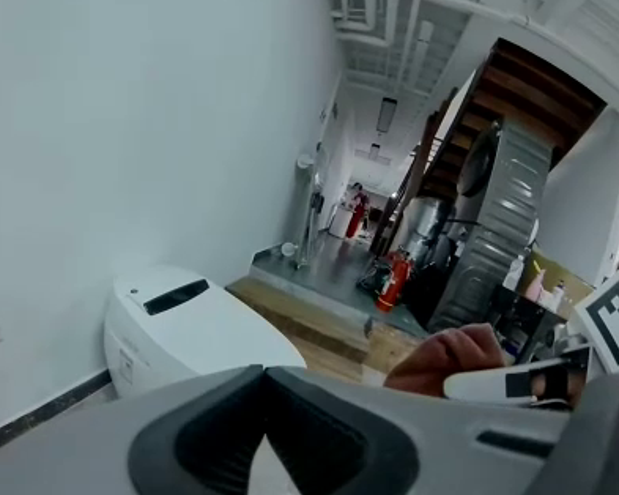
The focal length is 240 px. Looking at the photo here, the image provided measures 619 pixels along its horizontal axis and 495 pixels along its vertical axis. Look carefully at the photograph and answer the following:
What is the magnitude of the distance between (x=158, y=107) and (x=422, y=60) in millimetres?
2549

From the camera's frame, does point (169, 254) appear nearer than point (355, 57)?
Yes

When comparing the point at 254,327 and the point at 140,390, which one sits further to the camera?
the point at 254,327

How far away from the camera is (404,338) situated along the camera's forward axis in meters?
1.48

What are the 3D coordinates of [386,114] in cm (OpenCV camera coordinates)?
(117.4, -193.4, 325.8)

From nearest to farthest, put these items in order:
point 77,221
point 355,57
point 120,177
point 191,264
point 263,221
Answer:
point 77,221 → point 120,177 → point 191,264 → point 263,221 → point 355,57

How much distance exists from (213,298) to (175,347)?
27.4 cm

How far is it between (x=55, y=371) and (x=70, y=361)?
0.06 metres

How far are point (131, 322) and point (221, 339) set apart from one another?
0.24 m

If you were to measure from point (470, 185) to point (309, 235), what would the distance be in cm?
135.8

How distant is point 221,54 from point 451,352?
107.9cm

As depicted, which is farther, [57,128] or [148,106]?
[148,106]

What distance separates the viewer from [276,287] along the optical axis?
1733 millimetres

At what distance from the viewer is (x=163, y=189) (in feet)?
2.35

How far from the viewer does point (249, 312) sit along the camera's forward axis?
0.79m

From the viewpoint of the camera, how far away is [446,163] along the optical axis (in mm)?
2674

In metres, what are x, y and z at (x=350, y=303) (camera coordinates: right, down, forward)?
(0.305, 0.407, 1.735)

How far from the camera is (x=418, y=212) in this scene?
2.43 m

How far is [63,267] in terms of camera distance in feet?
1.40

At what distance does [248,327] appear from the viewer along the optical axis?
2.336 feet

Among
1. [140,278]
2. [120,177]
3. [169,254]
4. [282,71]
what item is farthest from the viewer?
[282,71]

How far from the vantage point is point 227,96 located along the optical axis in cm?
86.7

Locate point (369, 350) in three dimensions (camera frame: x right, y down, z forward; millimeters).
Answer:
(407, 671, 1499)
